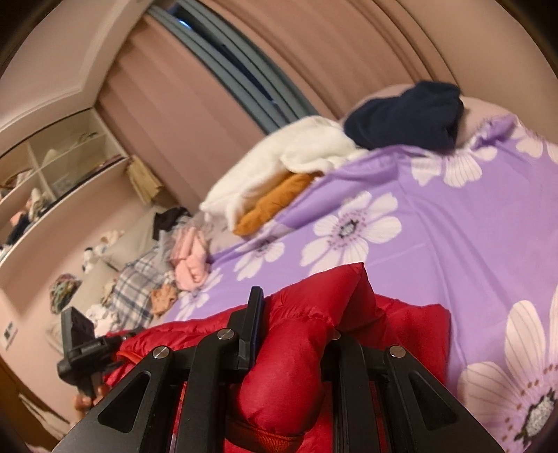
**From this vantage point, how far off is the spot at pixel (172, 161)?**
1.45 meters

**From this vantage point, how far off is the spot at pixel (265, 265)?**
0.56 meters

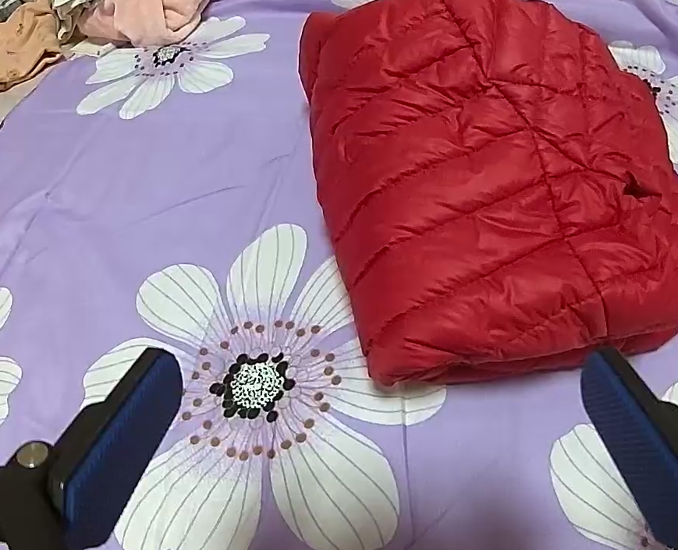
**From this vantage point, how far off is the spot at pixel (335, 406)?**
0.28 meters

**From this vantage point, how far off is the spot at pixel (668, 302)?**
0.21 meters

